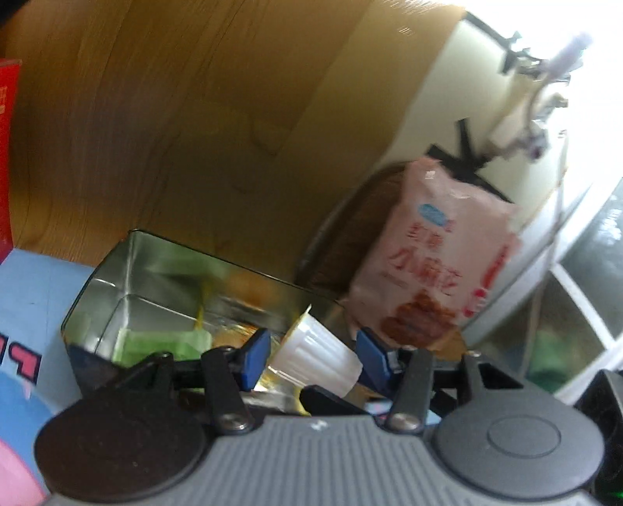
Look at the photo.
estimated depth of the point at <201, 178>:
10 inches
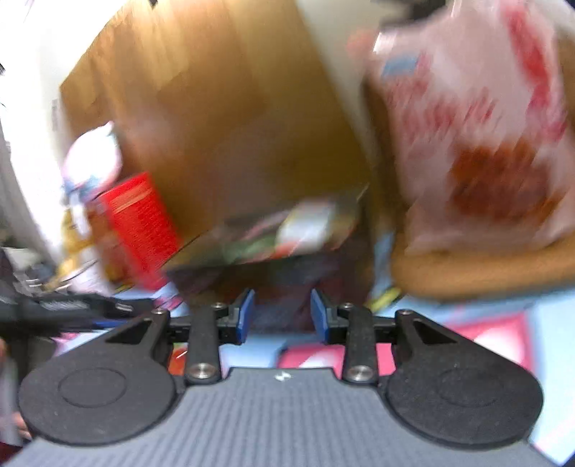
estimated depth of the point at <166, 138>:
16 inches
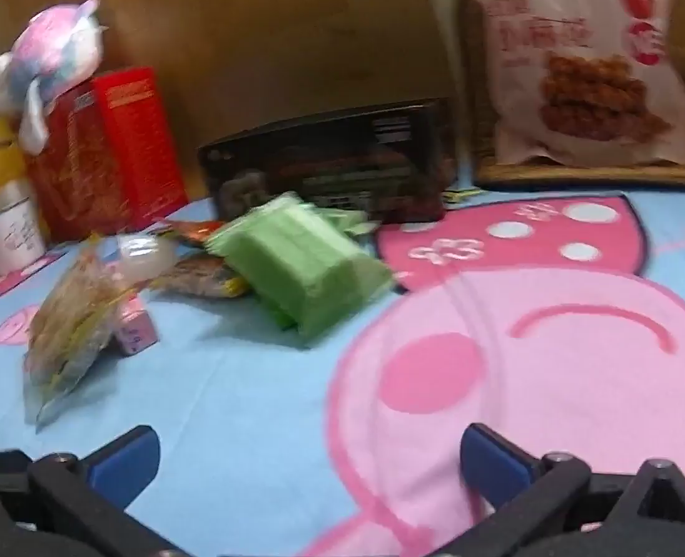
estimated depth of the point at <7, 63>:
17 inches
